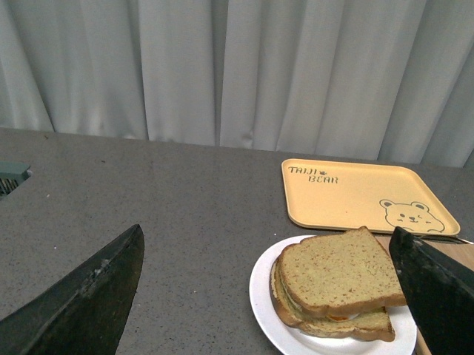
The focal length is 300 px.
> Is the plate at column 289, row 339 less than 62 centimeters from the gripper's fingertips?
Yes
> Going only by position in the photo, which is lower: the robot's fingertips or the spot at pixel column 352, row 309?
The spot at pixel column 352, row 309
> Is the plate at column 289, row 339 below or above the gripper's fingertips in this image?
Below
